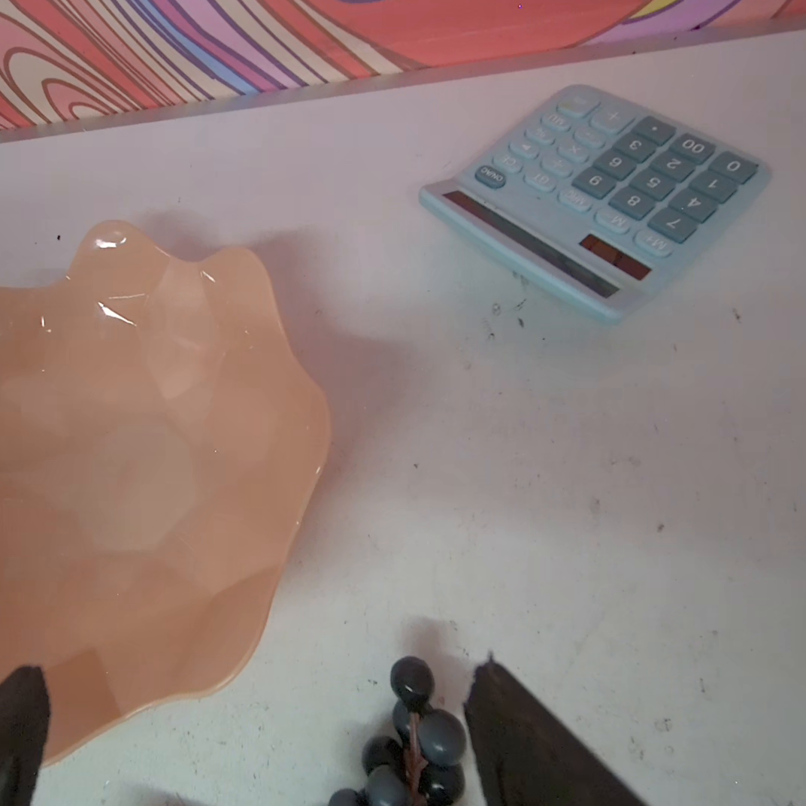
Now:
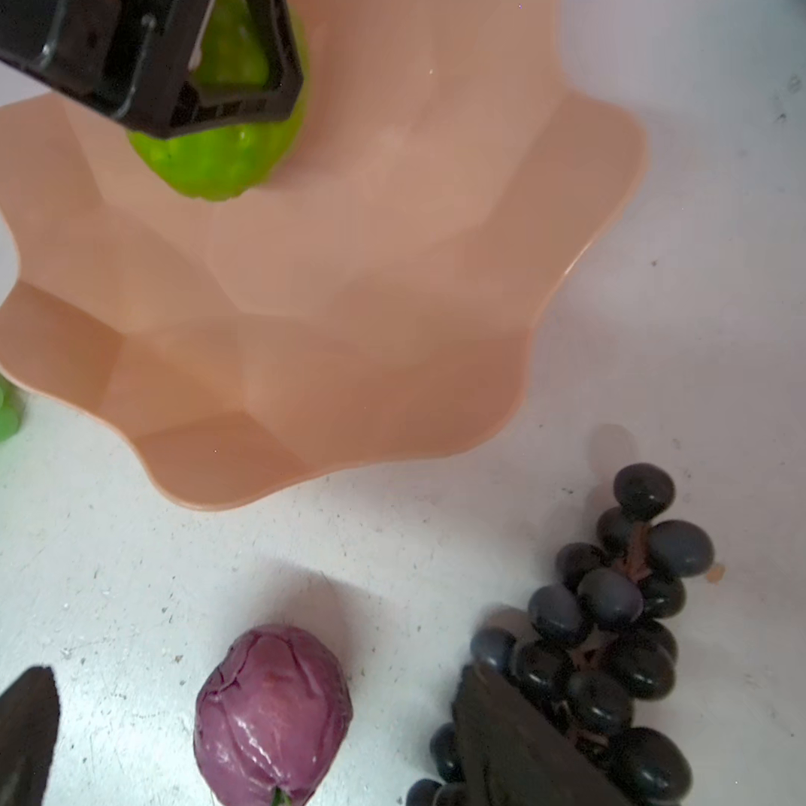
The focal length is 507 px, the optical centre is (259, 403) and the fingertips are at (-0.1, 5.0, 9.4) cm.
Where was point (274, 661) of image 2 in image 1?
out of view
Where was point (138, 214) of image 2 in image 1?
[14, 478]
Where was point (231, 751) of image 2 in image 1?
out of view
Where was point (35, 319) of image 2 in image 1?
out of view
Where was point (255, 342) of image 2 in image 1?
[108, 580]
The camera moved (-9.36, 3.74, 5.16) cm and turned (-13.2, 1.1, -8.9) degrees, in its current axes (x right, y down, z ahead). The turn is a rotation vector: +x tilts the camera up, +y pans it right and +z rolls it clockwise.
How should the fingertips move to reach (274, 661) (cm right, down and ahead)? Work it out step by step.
Same point in image 1: out of view, so can't triangulate
Depth by eye ≈ 18.1 cm
Right of the camera ≈ 0.5 cm
Down from the camera ≈ 8.6 cm
Offset = (right, down, depth) - fingertips = (0.5, 8.6, 18.1) - (-0.1, 5.0, 9.4) = (0.6, 3.6, 8.7) cm
Would the fingertips close on that exact spot? no
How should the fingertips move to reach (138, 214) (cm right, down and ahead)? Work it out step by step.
Same point in image 1: (14, 478)
Lens distortion: small
With the camera's turn undone = (14, 478) rotated by (13.2, -1.1, 8.9) degrees = (2, 321)
Disparity in x = 2 - 138 = -136 px
Pixels from centre = 2 - 259 = -257 px
Depth = (focal length × move right - pixels from centre × move ahead) / disparity = (507 × (-9.36) - (-257) × 5.16) / (-136) = (-4745.52 - (-1326.12)) / (-136) = -3419.4 / (-136) = 25.1 cm
Right of the camera ≈ -6.0 cm
Down from the camera ≈ -8.8 cm
Offset = (right, down, depth) - fingertips = (-6.0, -8.8, 25.1) - (-0.1, 5.0, 9.4) = (-5.9, -13.8, 15.7) cm
Would the fingertips close on that exact spot? no
